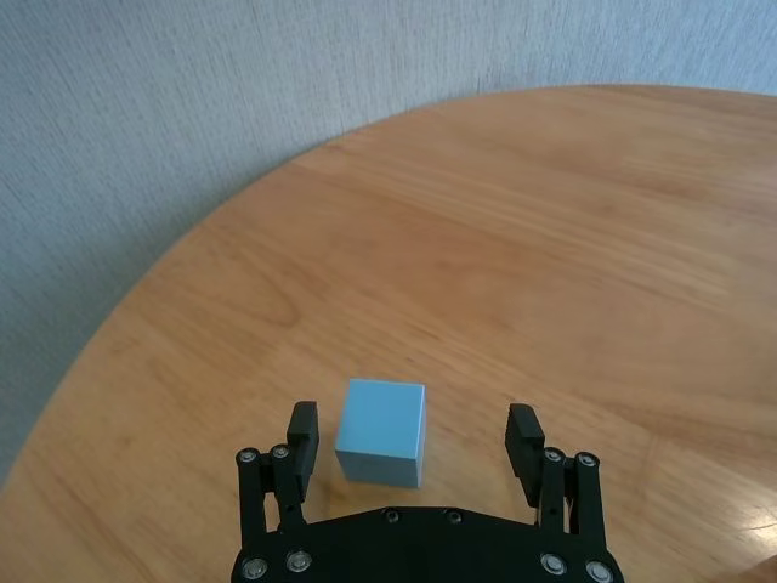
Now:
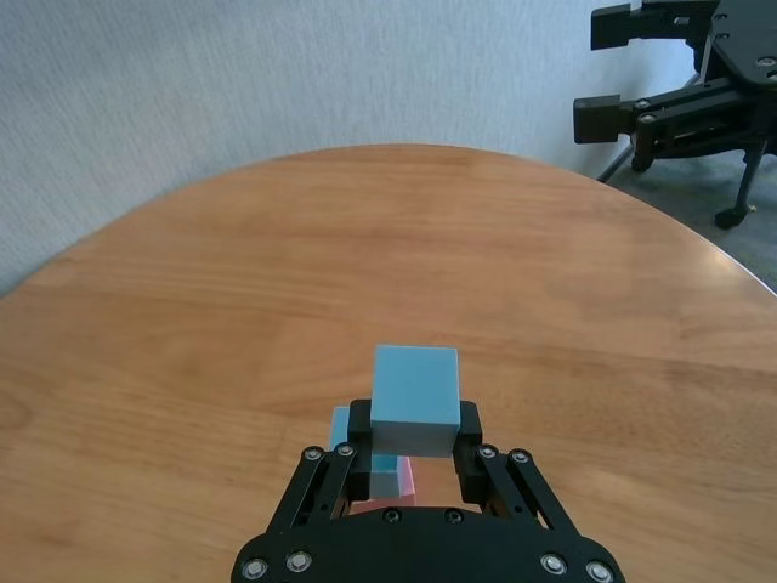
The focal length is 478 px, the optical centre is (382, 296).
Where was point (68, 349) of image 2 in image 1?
[340, 249]
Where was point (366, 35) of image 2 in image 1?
out of view
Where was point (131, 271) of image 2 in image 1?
[413, 178]
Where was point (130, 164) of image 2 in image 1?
[430, 53]
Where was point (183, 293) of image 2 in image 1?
[481, 220]
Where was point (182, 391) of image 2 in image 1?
[489, 346]
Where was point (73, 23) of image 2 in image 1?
out of view
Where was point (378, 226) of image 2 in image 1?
[757, 199]
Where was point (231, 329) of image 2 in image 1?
[550, 283]
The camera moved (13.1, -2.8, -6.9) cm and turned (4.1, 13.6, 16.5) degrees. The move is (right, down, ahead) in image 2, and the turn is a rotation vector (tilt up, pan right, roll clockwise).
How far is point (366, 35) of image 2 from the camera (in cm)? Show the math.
Match in image 1: out of view, so can't triangulate
Depth ≈ 57.2 cm
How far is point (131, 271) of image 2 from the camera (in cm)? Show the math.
Match in image 1: (413, 178)
Lens distortion: small
Without the rotation = (413, 178) rotated by (-4.1, -13.6, -16.5) degrees = (270, 224)
Parallax in x = 270 - 131 = 139 px
Pixels from centre = 270 - 382 = -112 px
Depth = (focal length × move right - pixels from centre × move ahead) / parallax = (478 × 13.1 - (-112) × (-6.9)) / 139 = (6261.8 - 772.8) / 139 = 5489 / 139 = 39.5 cm
